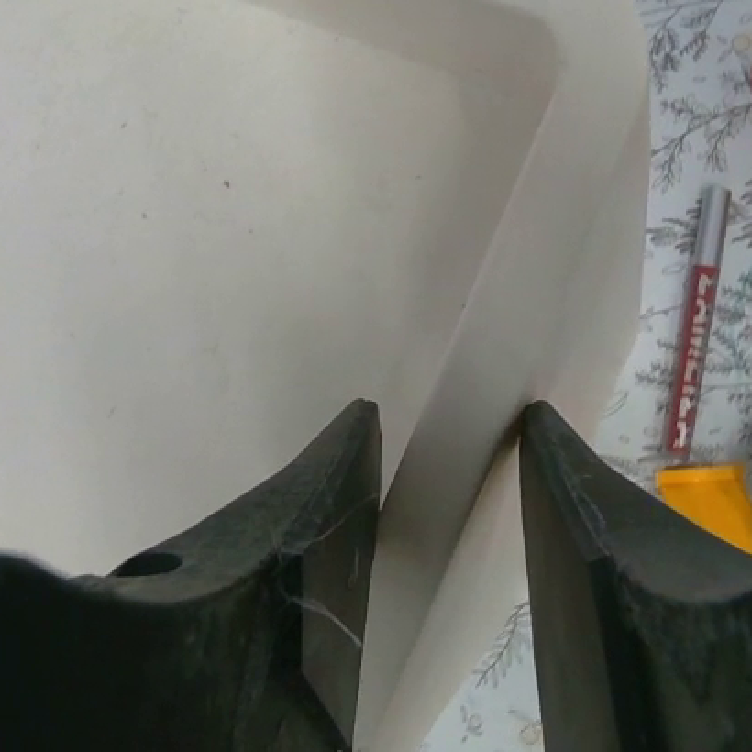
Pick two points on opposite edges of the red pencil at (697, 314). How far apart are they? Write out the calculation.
Physical span ≈ 13.7 cm
Edges: (676, 463), (716, 185)
Apparent span = sqrt((716 - 676)^2 + (463 - 185)^2) = 281 px
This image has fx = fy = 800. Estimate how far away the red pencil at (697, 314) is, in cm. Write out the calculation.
Depth = focal length * physical span / apparent span = 800 * 13.7 / 281 = 39.0 cm
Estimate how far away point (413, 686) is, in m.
0.140
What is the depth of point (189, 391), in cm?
18.3
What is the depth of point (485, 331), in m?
0.139
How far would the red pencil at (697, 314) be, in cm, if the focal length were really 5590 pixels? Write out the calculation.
Depth = focal length * physical span / apparent span = 5590 * 13.7 / 281 = 272.5 cm
